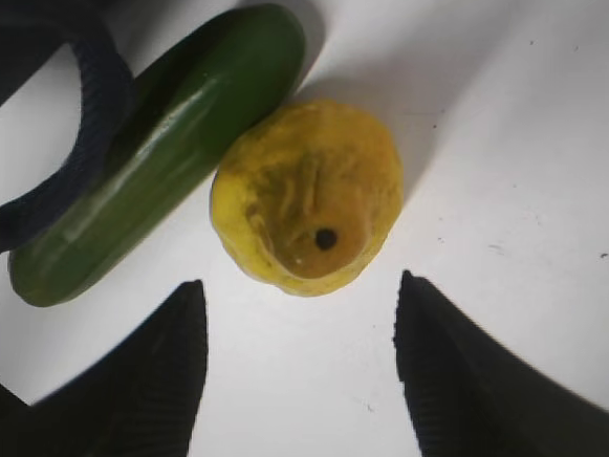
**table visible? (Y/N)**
Y.

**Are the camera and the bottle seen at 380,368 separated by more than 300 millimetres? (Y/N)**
I don't see the bottle anywhere in the frame.

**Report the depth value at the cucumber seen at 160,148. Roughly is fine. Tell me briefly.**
The camera is 191 millimetres from the cucumber seen at 160,148.

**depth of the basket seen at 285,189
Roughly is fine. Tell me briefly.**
I don't see any basket in this image.

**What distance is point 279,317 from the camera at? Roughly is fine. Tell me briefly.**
That's 249 millimetres.

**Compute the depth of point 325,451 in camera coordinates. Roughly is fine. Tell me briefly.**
266 millimetres from the camera.

